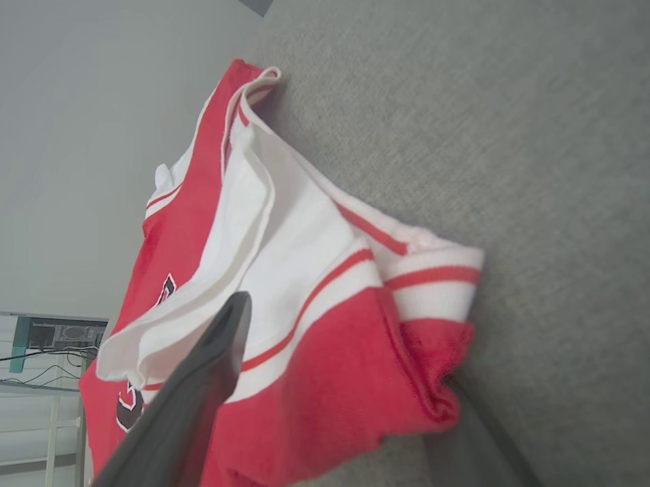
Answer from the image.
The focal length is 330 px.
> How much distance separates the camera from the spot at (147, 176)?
63.5 centimetres
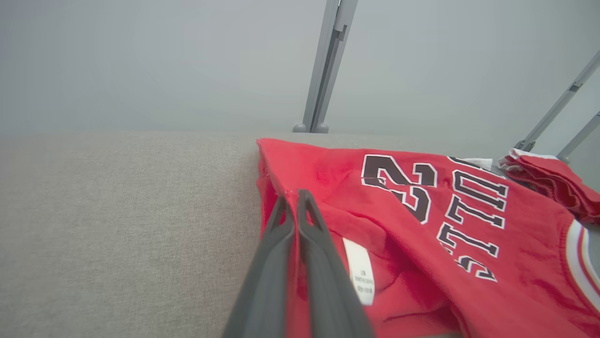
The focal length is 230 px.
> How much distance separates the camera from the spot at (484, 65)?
69.1 centimetres
